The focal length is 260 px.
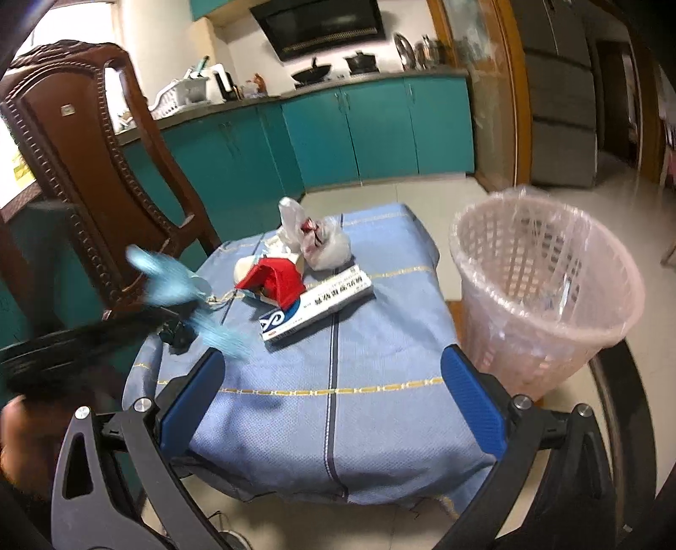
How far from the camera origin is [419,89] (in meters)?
1.286

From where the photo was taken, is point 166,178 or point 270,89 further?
point 270,89

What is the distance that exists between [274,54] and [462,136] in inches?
65.94

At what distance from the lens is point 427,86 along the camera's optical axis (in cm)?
126.3

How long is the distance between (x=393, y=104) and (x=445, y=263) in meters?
1.129

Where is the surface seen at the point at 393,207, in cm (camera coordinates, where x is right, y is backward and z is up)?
(11.0, -47.2, 12.6)

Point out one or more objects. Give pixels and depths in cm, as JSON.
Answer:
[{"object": "basket", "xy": [545, 292], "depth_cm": 35.3}]

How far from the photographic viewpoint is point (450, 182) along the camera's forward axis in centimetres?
159.6

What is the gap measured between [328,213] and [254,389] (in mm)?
1428

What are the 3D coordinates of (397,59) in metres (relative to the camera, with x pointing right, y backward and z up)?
(0.488, -1.456, 1.658)

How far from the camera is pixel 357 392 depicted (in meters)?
0.213

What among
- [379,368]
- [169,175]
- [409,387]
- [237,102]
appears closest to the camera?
[409,387]

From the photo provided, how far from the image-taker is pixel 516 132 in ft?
2.769

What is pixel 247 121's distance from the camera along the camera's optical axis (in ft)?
3.697

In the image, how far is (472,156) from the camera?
4.921ft

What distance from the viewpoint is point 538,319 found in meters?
0.163

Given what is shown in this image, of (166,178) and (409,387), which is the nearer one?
(409,387)

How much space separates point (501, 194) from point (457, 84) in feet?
4.929
